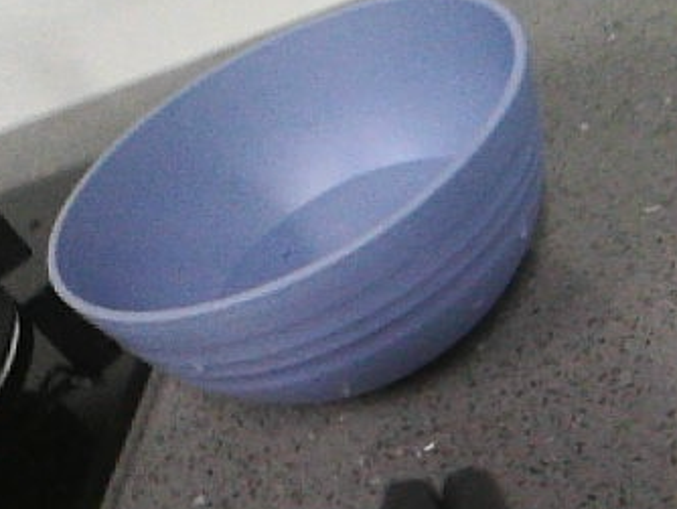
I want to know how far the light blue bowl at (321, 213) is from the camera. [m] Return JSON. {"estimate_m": 0.349}
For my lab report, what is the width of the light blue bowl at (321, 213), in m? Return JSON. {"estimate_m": 0.122}
